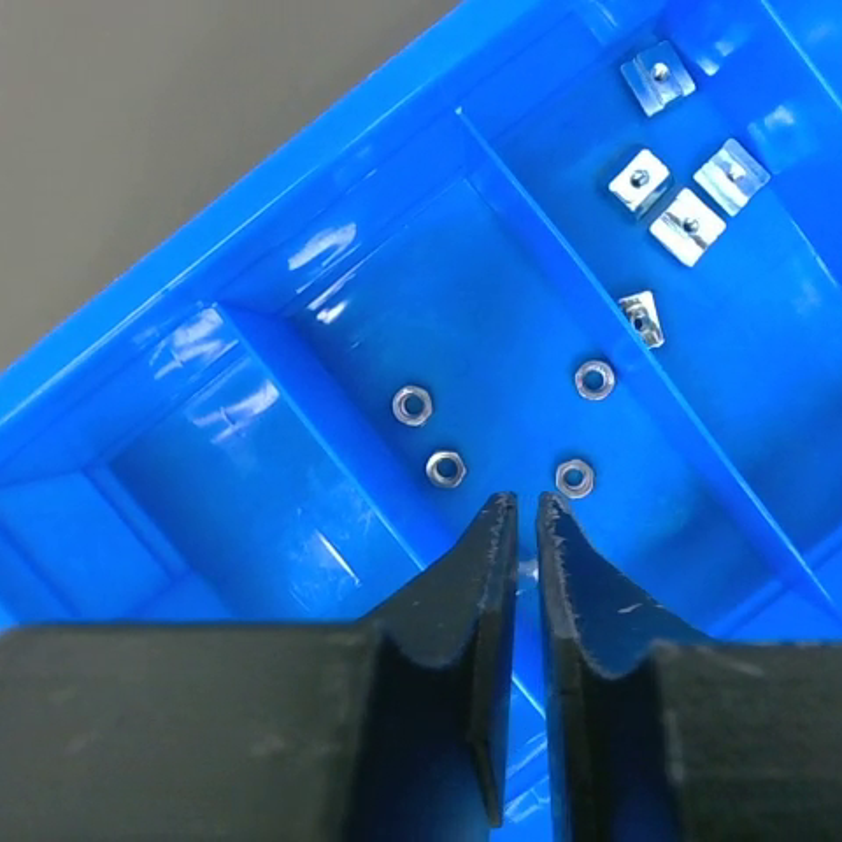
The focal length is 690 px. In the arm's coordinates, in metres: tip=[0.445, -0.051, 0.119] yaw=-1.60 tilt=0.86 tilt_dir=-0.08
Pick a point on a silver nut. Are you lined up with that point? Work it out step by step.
Silver nut: pixel (413, 404)
Where the gripper would land if it went straight down: (512, 474)
Error right in the picture ≈ -0.035 m
Error up in the picture ≈ 0.024 m
Picture right, in the arm's axes = (cos(yaw), sin(yaw)) = (cos(-1.60), sin(-1.60)) = (-0.029, -1.000)
Picture up, in the arm's axes = (-sin(yaw), cos(yaw)) = (1.000, -0.029)
Move = error right × picture right + error up × picture up = -0.035 × (-0.029, -1.000) + 0.024 × (1.000, -0.029) = (0.025, 0.034) m
New position = tip + move = (0.445, -0.051) + (0.025, 0.034) = (0.470, -0.017) m
Distance to move = √(0.025² + 0.034²) = 0.042 m
Lined up (within 0.02 m)? 0.042 ≥ 0.02, so no
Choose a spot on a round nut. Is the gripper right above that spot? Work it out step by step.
Round nut: pixel (572, 474)
Where the gripper would land if it went straight down: (512, 474)
Error right in the picture ≈ 0.022 m
Error up in the picture ≈ 0.000 m
Picture right, in the arm's axes = (cos(yaw), sin(yaw)) = (cos(-1.60), sin(-1.60)) = (-0.029, -1.000)
Picture up, in the arm's axes = (-sin(yaw), cos(yaw)) = (1.000, -0.029)
Move = error right × picture right + error up × picture up = 0.022 × (-0.029, -1.000) + 0.000 × (1.000, -0.029) = (-0.001, -0.022) m
New position = tip + move = (0.445, -0.051) + (-0.001, -0.022) = (0.444, -0.073) m
Distance to move = √((-0.001)² + (-0.022)²) = 0.022 m
Lined up (within 0.02 m)? 0.022 ≥ 0.02, so no
